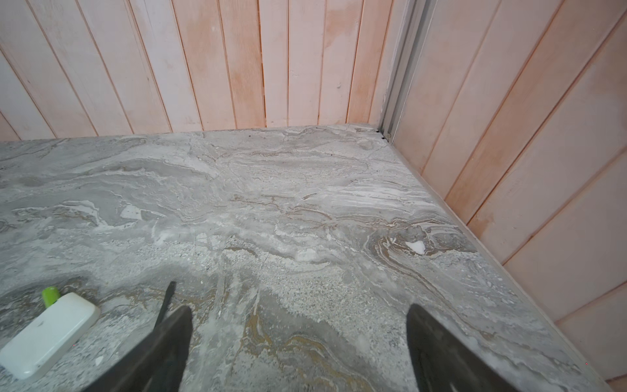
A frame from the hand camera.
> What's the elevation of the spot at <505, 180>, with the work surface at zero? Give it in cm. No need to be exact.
4 cm
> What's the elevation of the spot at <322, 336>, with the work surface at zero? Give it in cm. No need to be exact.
0 cm
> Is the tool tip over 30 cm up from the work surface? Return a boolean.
False
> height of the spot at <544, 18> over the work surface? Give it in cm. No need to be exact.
19 cm
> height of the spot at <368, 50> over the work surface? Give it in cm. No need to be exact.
13 cm
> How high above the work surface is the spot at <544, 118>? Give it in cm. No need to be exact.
12 cm
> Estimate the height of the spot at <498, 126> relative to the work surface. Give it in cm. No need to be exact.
9 cm
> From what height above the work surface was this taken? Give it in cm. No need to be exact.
21 cm
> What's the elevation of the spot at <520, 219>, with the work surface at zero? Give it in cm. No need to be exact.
2 cm
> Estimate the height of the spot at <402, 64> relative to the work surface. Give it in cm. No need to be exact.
11 cm
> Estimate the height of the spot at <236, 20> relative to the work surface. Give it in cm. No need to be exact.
17 cm
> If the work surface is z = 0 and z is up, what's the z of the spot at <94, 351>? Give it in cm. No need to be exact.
0 cm
